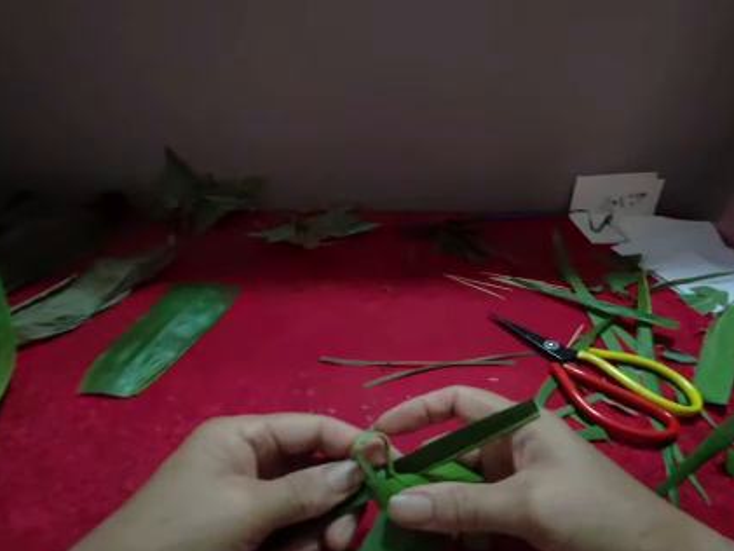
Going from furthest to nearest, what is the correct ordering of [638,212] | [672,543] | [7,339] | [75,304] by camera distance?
[638,212] → [75,304] → [7,339] → [672,543]

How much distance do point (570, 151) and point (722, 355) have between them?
1.048ft

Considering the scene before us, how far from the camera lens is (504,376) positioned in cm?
39.2

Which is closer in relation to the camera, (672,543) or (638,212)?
(672,543)

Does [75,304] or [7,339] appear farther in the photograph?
[75,304]

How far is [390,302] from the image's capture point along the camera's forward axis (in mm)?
468

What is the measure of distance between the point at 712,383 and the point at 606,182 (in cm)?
32.6

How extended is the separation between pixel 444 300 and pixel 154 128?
1.190 feet

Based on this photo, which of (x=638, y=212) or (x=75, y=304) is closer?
(x=75, y=304)

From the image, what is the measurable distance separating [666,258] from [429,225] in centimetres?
23.7

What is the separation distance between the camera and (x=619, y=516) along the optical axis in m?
0.202

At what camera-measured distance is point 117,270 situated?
48.0 centimetres

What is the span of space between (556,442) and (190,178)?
0.485 metres

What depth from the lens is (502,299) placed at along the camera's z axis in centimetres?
47.2

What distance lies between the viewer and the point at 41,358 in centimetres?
41.0

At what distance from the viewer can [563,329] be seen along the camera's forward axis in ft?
1.436

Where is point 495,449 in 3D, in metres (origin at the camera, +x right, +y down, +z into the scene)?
(0.059, 0.104, 0.254)

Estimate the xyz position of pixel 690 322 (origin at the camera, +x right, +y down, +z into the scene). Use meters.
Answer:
(0.278, 0.053, 0.450)

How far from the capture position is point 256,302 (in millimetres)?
465

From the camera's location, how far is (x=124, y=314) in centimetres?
44.9

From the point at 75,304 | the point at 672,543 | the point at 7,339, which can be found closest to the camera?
the point at 672,543

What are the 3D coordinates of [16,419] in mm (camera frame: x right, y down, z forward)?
(-212, 115, 366)

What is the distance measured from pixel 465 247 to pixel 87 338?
0.336m
